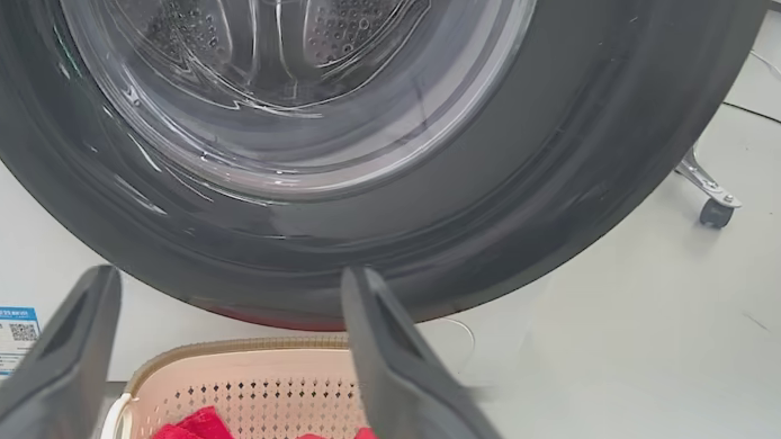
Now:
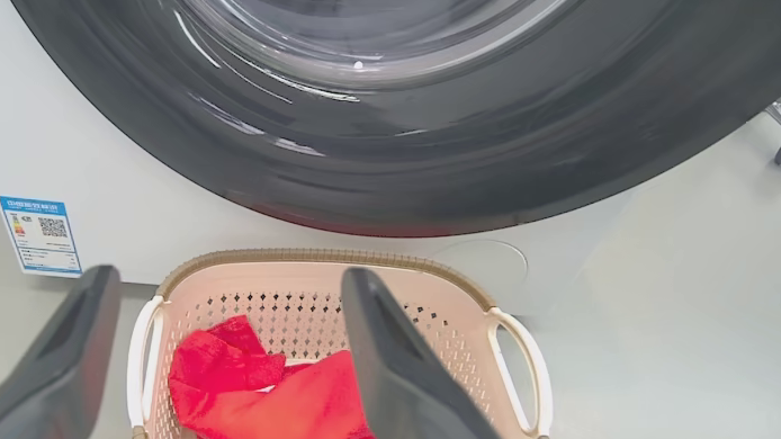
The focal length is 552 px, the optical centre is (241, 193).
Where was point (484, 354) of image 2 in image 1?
hidden
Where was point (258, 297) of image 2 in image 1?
[224, 387]
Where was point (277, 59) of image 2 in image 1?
[226, 174]
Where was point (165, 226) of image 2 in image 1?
[133, 325]
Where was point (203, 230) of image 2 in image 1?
[167, 332]
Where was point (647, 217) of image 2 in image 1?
[589, 283]
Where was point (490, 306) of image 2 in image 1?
hidden
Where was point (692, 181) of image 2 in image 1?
[627, 246]
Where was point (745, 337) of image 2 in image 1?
[691, 391]
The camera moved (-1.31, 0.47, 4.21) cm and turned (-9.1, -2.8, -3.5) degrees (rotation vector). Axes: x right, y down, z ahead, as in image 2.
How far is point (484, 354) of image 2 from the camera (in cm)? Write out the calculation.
Match in image 1: hidden, so can't triangulate
Depth ≈ 43.1 cm
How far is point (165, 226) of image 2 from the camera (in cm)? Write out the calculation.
Match in image 1: (133, 325)
Lens distortion: small
Without the rotation = (133, 325) rotated by (9.1, 2.8, 3.5) degrees = (158, 229)
Disparity in x = 158 - 165 = -7 px, too small to triangulate
Depth ≈ 51.9 cm
